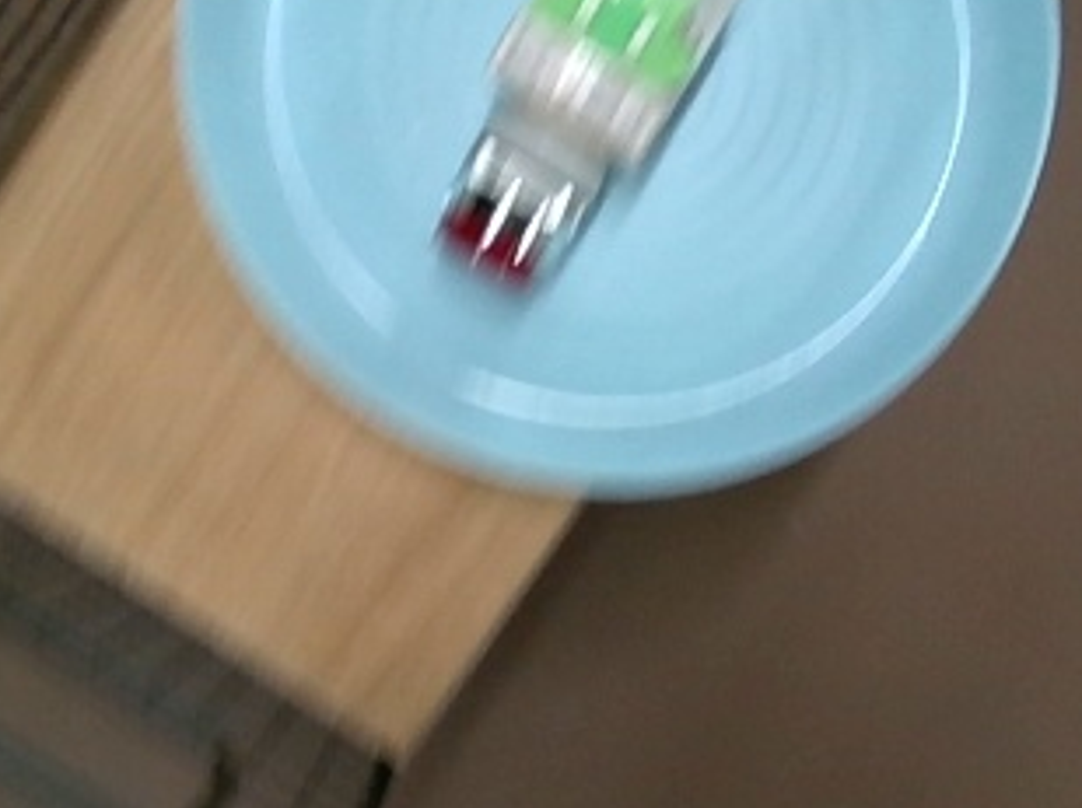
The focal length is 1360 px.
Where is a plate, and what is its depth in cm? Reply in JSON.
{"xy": [824, 215], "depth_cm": 30.5}
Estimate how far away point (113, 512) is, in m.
0.308
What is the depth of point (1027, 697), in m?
0.476
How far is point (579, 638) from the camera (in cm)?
47.4
